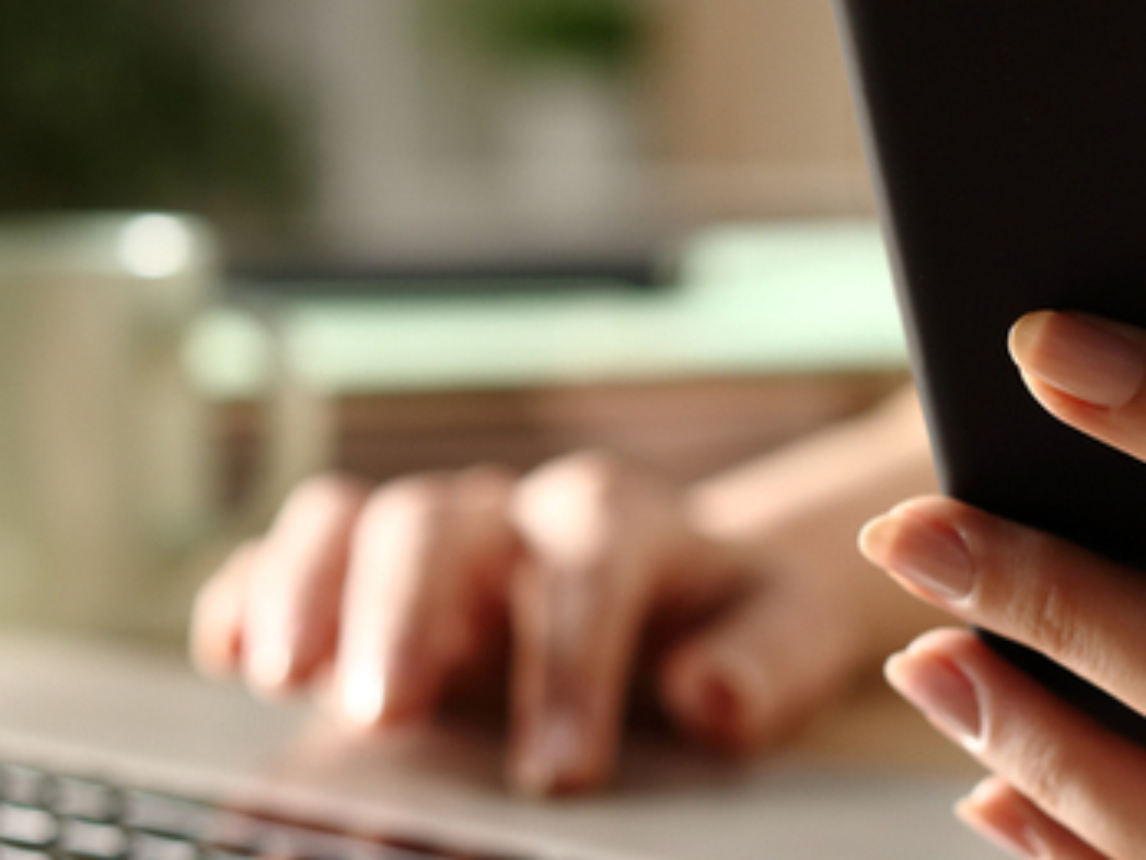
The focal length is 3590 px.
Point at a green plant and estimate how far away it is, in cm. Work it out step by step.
Location: (550, 14)
Edges: (438, 1), (651, 27)
Size in the image = √((651 − 438)² + (27 − 1)²) = 215 px
Physical size ≈ 13.0 cm
Depth = focal length × physical size ÷ size in the image = 3590 × 13.0 ÷ 215 = 217.1 cm
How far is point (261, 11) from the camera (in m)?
2.558
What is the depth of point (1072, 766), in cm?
41.7
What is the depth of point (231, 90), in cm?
246.7
